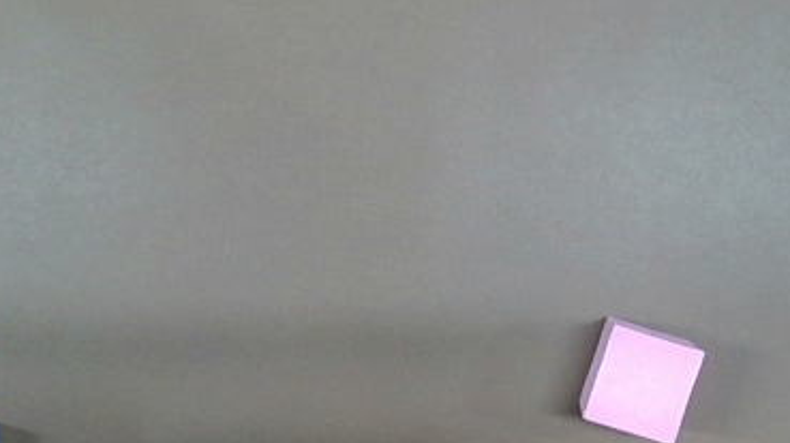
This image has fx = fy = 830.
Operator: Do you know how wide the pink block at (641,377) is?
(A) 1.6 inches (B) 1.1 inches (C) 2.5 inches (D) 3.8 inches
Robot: C
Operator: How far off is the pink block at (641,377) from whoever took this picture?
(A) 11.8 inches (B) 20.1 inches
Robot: B
